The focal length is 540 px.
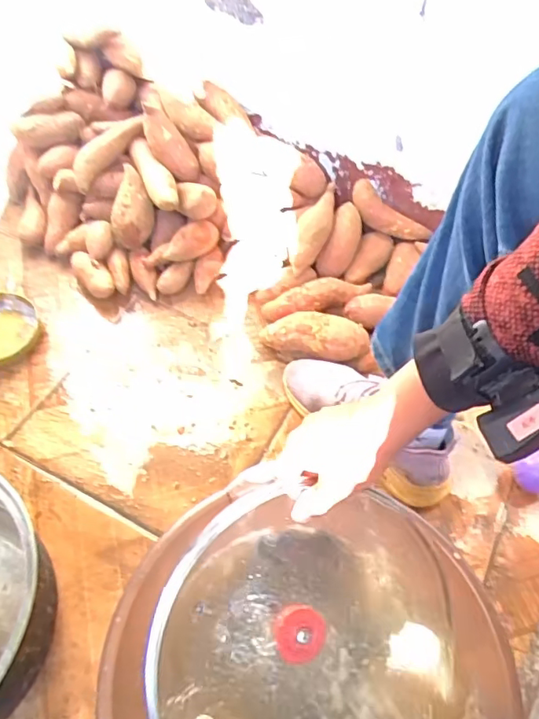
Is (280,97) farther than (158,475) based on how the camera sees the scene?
Yes

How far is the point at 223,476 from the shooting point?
688 mm

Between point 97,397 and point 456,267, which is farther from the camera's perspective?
point 97,397

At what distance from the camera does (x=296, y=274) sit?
0.830 m

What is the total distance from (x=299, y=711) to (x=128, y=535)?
0.275 m

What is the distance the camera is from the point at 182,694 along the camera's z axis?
1.606 ft

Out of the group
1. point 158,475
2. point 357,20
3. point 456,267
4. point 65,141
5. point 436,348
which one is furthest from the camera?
point 65,141

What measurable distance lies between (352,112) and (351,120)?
20 mm

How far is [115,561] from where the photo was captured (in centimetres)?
61.4

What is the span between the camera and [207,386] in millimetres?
762

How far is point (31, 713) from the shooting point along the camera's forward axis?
534 mm

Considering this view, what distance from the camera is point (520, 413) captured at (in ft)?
1.092

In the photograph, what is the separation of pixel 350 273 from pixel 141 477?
455 millimetres

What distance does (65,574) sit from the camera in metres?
0.613

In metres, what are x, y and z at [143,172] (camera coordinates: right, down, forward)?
(-0.199, -0.295, 0.847)

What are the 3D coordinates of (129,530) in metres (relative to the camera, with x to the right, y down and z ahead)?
(-0.168, 0.205, 0.643)

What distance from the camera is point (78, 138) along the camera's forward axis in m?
0.901

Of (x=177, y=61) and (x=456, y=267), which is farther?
(x=177, y=61)

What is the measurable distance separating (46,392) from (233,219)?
0.397 metres

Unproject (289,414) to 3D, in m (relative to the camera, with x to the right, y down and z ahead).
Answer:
(0.028, 0.075, 0.740)

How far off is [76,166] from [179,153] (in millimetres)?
166

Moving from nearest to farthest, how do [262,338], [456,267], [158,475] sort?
[456,267] → [158,475] → [262,338]

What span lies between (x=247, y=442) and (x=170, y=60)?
71.3 centimetres
